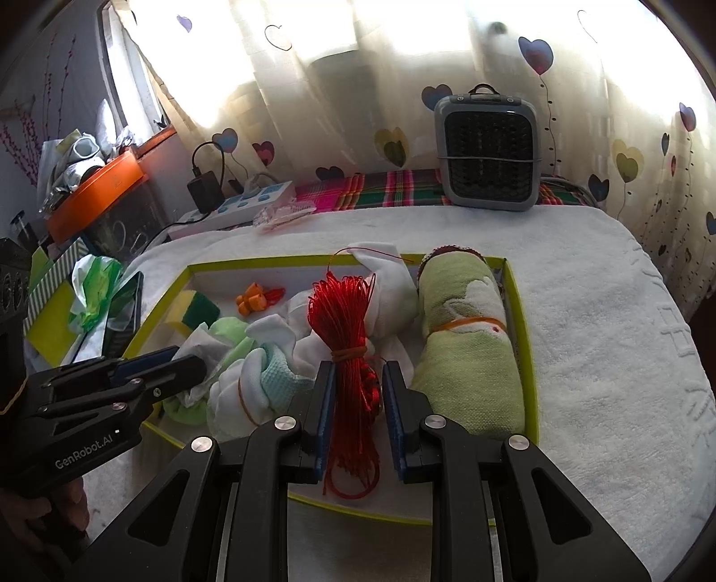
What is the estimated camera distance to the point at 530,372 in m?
0.103

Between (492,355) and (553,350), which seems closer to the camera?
(492,355)

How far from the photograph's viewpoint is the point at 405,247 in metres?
0.244

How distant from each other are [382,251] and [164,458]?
210mm

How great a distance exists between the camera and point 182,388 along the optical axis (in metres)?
0.129

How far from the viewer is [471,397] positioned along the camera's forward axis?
91mm

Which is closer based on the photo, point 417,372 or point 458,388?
point 458,388

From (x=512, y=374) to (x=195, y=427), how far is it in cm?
18.5

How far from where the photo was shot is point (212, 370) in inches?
5.83

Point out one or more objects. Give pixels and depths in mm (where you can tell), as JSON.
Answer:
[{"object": "red cord hank", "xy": [347, 322]}, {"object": "rolled green towel", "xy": [465, 340], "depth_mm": 111}]

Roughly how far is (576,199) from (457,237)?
0.238 meters

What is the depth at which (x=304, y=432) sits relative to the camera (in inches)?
2.93

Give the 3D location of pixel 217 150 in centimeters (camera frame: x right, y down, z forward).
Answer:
(-23.6, -25.5, 37.6)

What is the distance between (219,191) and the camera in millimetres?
415

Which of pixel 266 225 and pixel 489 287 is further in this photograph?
pixel 266 225

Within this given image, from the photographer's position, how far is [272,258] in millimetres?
208

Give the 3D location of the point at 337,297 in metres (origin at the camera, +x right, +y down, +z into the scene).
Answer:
(-0.008, -0.001, 0.125)

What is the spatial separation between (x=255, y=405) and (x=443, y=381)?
8.3 centimetres
